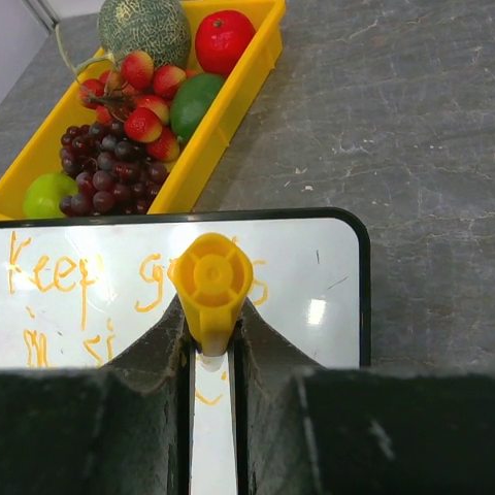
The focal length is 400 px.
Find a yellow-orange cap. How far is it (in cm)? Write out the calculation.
Location: (213, 273)
Edges: (173, 279), (241, 305)
Size in pixels = √((241 − 173)² + (305 − 279)²) = 73 px
Actual size ≈ 1.4 cm
Distance from the camera = focal length × actual size / size in pixels = 400 × 1.4 / 73 = 7.7 cm
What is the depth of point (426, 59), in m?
0.423
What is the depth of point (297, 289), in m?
0.223
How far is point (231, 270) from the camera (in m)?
0.073
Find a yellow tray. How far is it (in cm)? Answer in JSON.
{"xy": [193, 169], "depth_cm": 41.0}
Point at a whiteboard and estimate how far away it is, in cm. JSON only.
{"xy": [67, 291], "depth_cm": 27.8}
